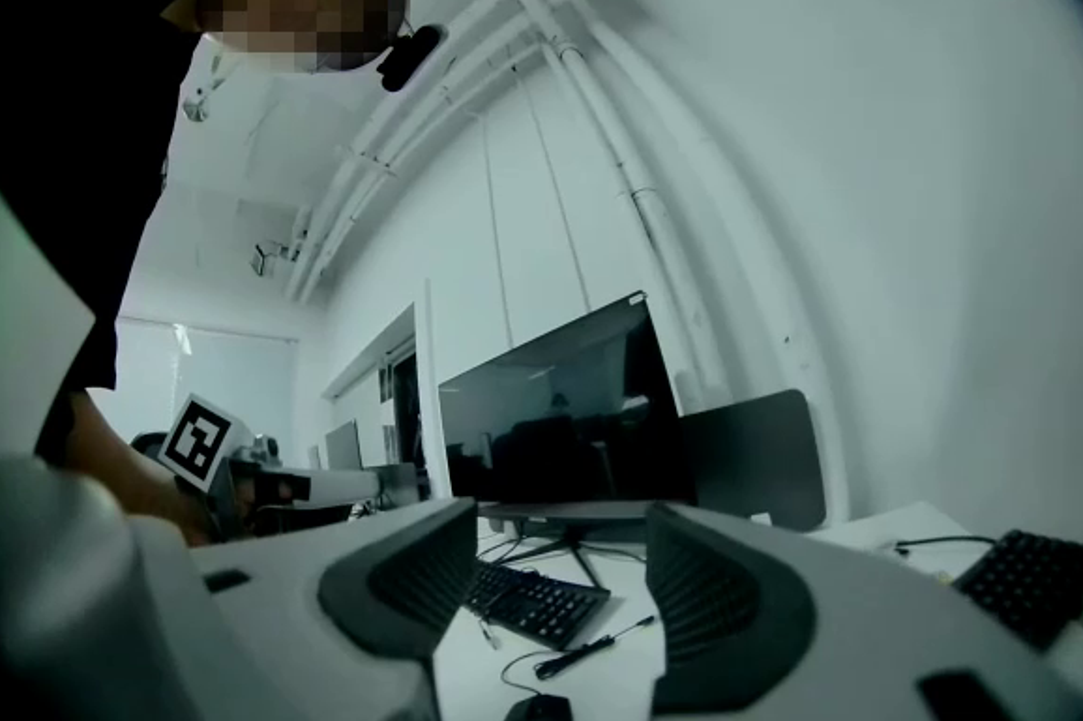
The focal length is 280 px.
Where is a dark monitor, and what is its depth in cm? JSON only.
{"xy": [572, 416], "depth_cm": 50.1}
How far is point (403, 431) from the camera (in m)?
1.699
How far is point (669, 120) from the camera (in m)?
0.595
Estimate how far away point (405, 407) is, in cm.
174.5
